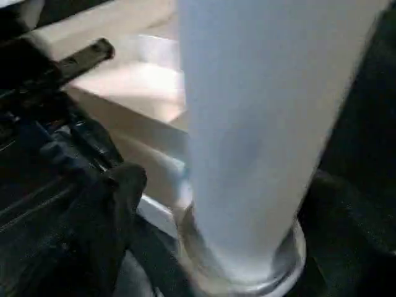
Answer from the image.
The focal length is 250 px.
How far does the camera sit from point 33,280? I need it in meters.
0.05

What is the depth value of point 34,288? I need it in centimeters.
5

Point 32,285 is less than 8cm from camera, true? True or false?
true

